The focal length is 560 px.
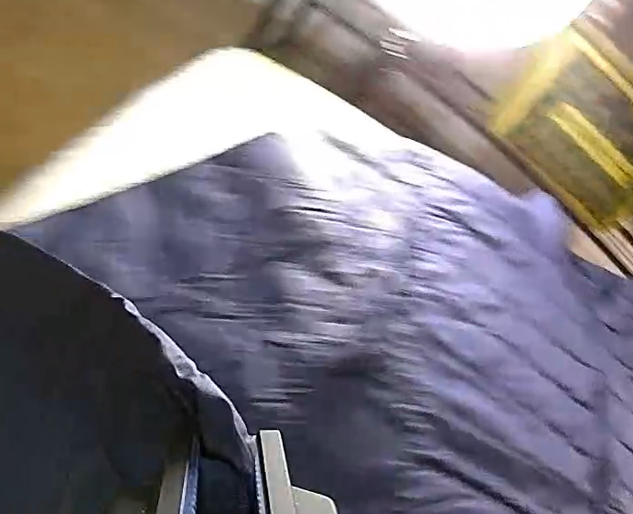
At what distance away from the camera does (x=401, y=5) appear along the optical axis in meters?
0.570

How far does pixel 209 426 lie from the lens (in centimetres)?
11.6

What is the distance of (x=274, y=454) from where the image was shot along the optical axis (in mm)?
109

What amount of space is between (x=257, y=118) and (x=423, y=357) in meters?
0.258

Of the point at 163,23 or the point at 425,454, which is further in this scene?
the point at 163,23

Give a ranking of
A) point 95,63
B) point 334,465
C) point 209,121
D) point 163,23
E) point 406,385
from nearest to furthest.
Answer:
1. point 334,465
2. point 406,385
3. point 209,121
4. point 95,63
5. point 163,23

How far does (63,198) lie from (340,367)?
197mm

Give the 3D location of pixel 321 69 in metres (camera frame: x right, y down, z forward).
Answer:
(0.022, -0.434, 1.264)

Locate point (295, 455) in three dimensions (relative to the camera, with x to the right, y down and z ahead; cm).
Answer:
(-0.8, 9.4, 25.9)

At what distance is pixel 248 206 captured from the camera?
1.208 ft

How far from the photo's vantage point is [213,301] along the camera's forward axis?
0.298 metres

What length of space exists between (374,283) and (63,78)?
76.5 centimetres

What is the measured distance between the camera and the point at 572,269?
591 millimetres

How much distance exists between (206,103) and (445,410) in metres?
0.319

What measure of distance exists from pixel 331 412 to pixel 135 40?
100.3 centimetres

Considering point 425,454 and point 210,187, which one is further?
point 210,187

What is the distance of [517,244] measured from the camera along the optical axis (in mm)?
550

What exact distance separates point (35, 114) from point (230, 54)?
0.406m

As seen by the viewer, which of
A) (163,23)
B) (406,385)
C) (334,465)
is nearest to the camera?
(334,465)

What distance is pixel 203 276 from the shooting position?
1.017ft

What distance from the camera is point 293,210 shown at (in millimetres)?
376

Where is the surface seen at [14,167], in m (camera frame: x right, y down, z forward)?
(-0.417, -0.134, 0.704)

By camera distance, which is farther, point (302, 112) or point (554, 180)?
point (554, 180)
